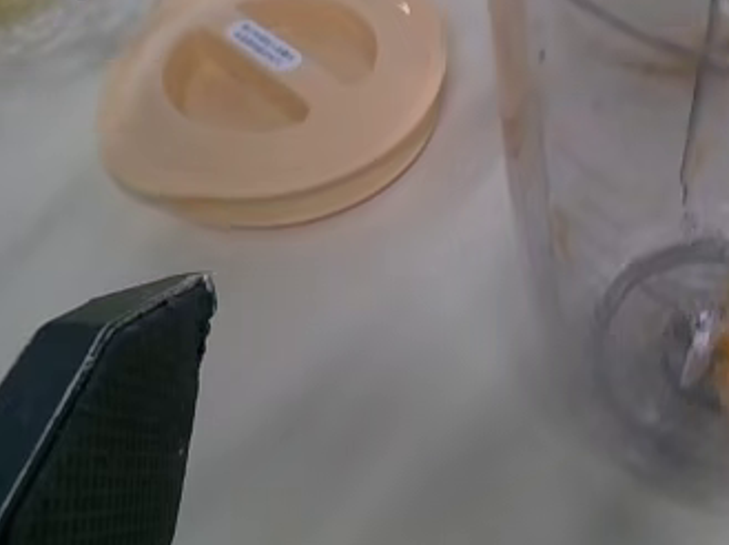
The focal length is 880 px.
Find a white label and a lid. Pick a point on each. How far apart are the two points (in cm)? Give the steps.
White label: pixel (258, 40), depth ≈ 33.4 cm
Lid: pixel (273, 100), depth ≈ 32.7 cm
Gap across the image ≈ 2.5 cm
Depth gap = 33.4 - 32.7 = 0.7 cm
Total distance = √(gap across the image² + depth gap²) = √(2.5² + 0.7²) = 2.6 cm
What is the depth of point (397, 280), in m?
0.283
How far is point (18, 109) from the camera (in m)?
0.348
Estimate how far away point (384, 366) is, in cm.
26.3
